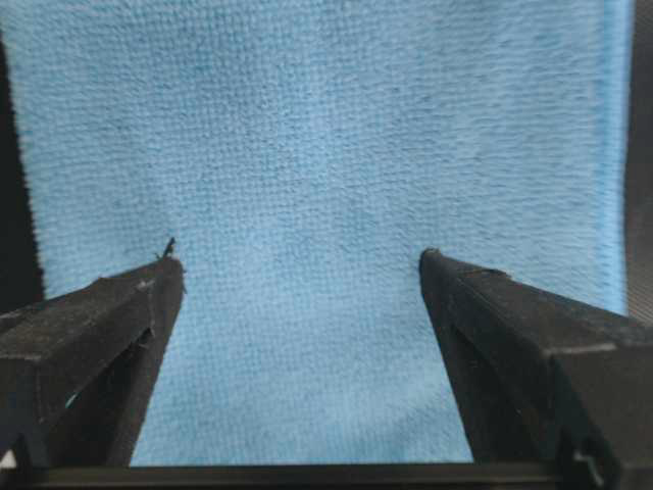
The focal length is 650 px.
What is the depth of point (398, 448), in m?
0.190
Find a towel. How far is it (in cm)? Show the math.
Location: (306, 134)
Edge pixels: (35, 232), (619, 232)
Apparent size = 619 - 35 = 584 px
Physical size ~ 15.9 cm
Distance = focal length * physical size / apparent size = 650 * 15.9 / 584 = 17.7 cm
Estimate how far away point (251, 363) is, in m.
0.185
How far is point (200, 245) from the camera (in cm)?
17.6
